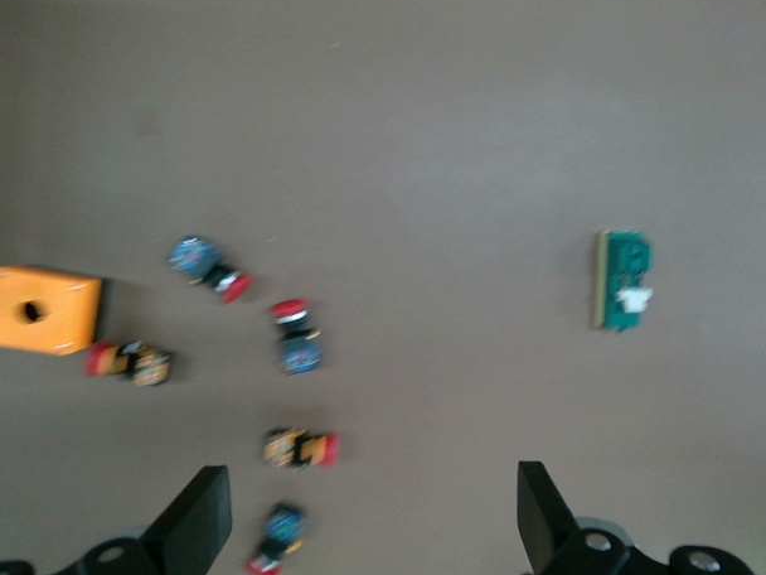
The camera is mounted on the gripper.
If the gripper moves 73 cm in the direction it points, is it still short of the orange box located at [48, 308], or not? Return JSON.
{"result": false}

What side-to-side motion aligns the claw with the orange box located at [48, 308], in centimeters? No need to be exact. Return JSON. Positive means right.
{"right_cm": -33}

